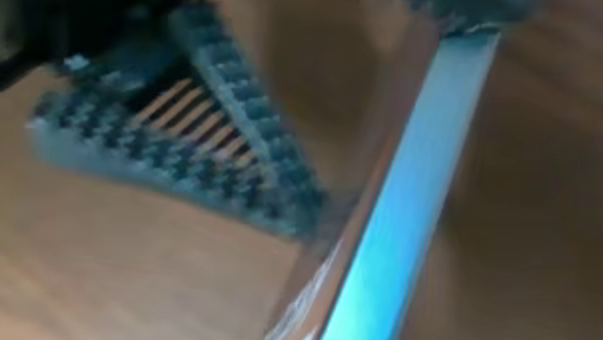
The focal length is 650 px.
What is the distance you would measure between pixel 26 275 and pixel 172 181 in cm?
15.1

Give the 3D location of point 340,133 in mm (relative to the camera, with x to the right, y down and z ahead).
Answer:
(15, -15, 287)

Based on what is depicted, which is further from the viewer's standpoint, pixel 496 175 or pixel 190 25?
pixel 496 175

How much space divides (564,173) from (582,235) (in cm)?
2.5

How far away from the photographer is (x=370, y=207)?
0.09m

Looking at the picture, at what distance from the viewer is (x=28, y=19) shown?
133 mm

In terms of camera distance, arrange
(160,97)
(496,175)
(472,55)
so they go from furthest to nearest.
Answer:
(496,175), (160,97), (472,55)

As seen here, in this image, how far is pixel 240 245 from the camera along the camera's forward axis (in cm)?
27.3

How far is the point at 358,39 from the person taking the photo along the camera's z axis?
30.2 centimetres

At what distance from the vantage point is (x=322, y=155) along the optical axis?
0.28 m

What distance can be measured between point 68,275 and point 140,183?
0.13m

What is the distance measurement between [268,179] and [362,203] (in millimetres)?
84

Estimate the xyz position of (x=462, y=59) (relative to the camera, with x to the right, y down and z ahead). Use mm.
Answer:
(22, -16, 102)

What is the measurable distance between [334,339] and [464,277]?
19.5 centimetres

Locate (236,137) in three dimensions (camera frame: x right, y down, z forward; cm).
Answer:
(-1.8, -0.9, 18.2)

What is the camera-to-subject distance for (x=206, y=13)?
0.622 feet

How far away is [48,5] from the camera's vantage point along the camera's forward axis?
0.14 metres

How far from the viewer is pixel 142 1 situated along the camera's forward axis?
0.571ft

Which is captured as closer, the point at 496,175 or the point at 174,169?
the point at 174,169

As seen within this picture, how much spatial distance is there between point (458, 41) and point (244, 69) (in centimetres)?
9.1

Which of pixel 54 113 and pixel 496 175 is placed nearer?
pixel 54 113

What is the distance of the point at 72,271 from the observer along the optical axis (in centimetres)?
27.6

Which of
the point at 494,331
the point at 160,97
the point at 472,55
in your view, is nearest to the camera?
the point at 472,55
